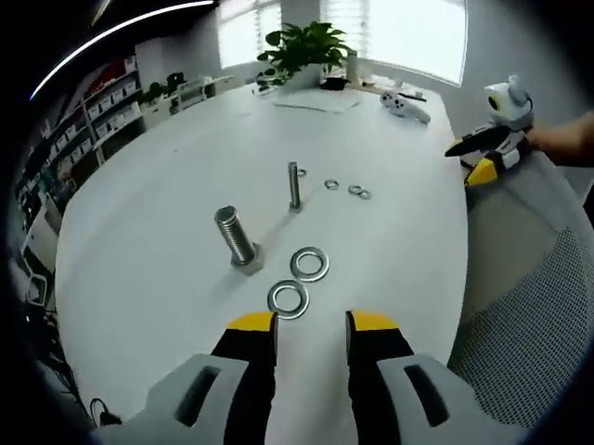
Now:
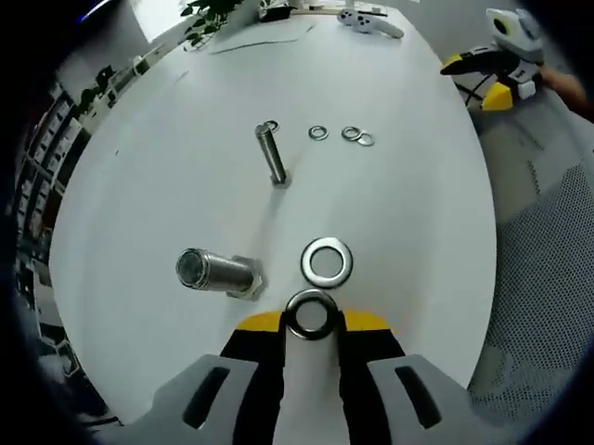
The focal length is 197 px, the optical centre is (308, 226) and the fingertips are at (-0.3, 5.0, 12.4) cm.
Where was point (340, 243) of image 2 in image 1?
[324, 254]
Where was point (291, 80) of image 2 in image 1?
[326, 143]
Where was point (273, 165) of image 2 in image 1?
[293, 192]
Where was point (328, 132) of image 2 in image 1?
[339, 185]
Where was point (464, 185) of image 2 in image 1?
[442, 240]
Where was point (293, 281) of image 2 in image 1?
[282, 270]
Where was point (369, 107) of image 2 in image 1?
[378, 173]
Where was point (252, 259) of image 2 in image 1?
[259, 245]
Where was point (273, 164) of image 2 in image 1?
[293, 192]
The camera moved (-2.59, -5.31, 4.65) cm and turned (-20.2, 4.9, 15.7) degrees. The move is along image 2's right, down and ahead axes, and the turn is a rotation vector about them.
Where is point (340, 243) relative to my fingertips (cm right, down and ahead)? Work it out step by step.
Match in image 1: (324, 254)
Lens distortion: small
Corrected for the turn = (324, 254) rotated by (20.2, -4.9, -15.7) degrees = (305, 181)
Parallax in y = 181 - 243 = -62 px
Pixels from centre = 181 - 226 = -45 px
Depth = (focal length * move down - pixels from centre * move ahead) / parallax = (197 * (-5.31) - (-45) * 4.65) / (-62) = (-1046.07 - (-209.25)) / (-62) = -836.82 / (-62) = 13.5 cm
Right of the camera = (x - centre x) * depth / focal length = (340 - 308) * 13.5 / 197 = 2.2 cm
Down from the camera = (y - centre y) * depth / focal length = (243 - 226) * 13.5 / 197 = 1.2 cm
Offset = (right, down, depth) - fingertips = (2.2, 1.2, 13.5) - (-0.3, 5.0, 12.4) = (2.5, -3.8, 1.1) cm
Between the fingers? no
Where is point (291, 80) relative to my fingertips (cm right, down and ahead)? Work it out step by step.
Match in image 1: (326, 143)
Lens distortion: too large to triangulate
Depth by eye: about 21.3 cm
Right of the camera: about -2.2 cm
Down from the camera: about -19.9 cm
Offset = (right, down, depth) - fingertips = (-2.2, -19.9, 21.3) - (-0.3, 5.0, 12.4) = (-1.9, -24.9, 8.9) cm
Between the fingers? no
